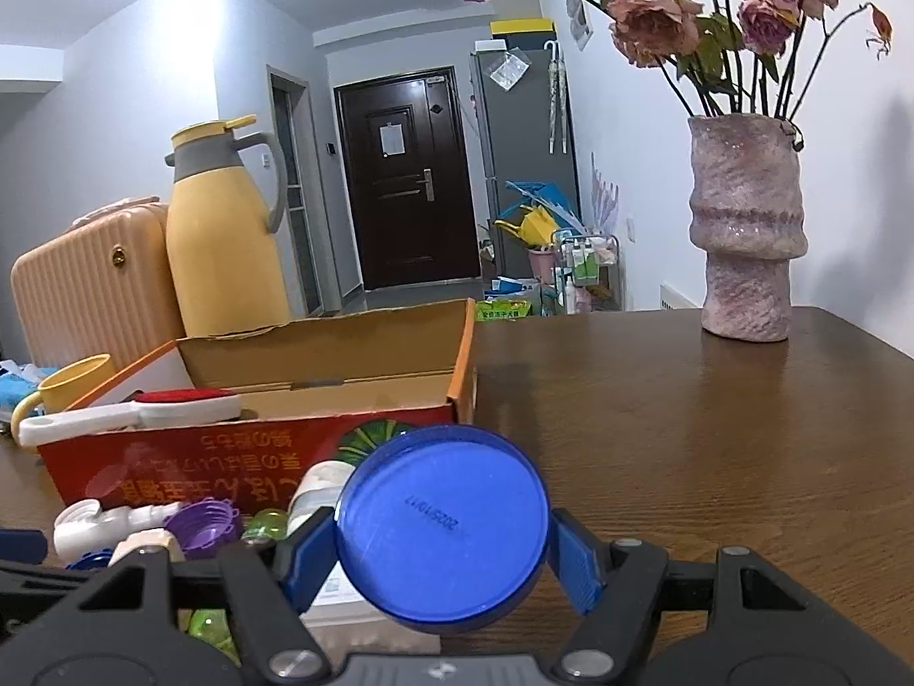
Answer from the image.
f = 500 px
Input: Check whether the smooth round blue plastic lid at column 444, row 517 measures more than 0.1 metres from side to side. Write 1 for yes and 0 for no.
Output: 0
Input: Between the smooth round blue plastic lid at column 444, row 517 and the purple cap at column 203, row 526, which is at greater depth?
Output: the purple cap
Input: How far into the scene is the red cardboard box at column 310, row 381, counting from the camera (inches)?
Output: 19.1 inches
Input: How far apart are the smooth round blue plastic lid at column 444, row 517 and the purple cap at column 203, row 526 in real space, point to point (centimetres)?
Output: 18.9 centimetres
